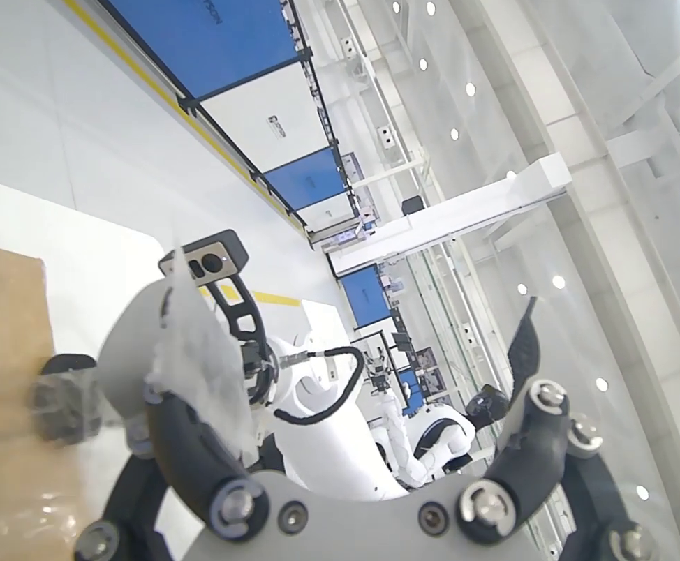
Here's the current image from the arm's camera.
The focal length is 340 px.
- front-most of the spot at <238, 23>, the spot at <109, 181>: The spot at <109, 181>
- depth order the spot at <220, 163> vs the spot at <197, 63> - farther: The spot at <220, 163>
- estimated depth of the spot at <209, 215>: 2.60m
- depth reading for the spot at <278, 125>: 3.42m
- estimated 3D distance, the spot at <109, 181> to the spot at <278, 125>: 2.15m
